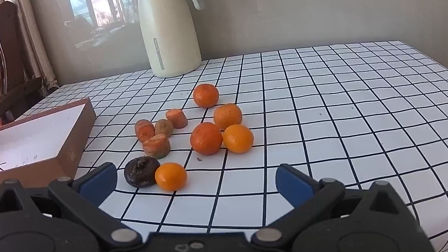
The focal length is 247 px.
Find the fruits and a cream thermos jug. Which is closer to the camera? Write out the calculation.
Fruits: at (193, 134), depth: about 29.3 cm
Cream thermos jug: at (170, 32), depth: about 55.3 cm
Compare the depths: 29.3 < 55.3
Closer: fruits
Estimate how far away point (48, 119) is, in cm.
45.9
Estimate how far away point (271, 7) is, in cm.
59.1
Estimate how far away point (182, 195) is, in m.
0.243
